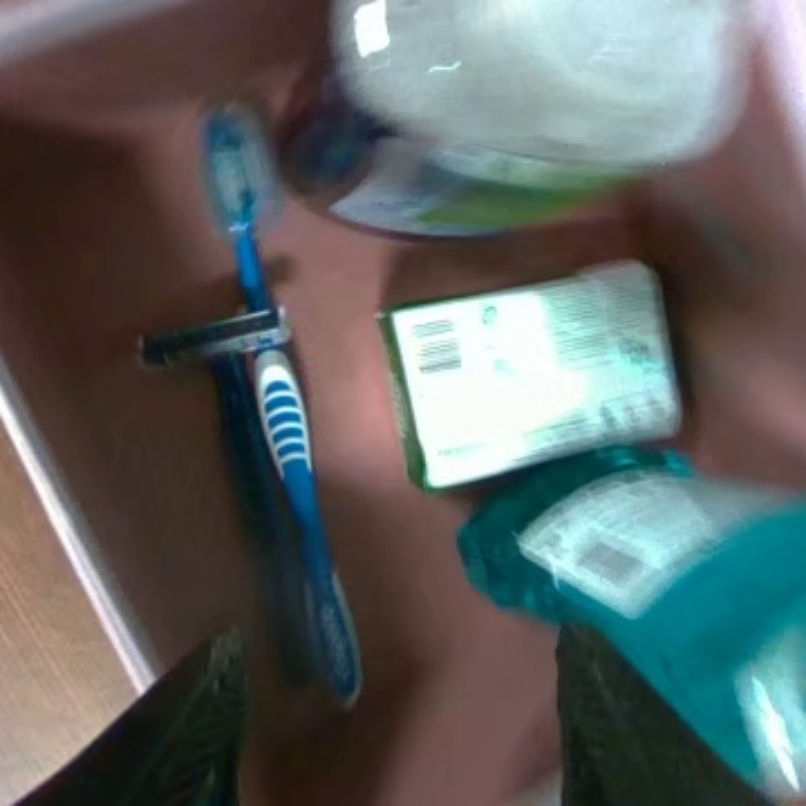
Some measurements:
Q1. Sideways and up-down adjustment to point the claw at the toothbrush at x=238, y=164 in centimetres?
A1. Translate 4.5 centimeters to the left and 4.5 centimeters up.

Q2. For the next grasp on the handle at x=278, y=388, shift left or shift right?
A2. From what I can see, left.

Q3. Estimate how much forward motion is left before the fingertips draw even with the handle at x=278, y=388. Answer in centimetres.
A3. 13.1 centimeters in the pointing direction.

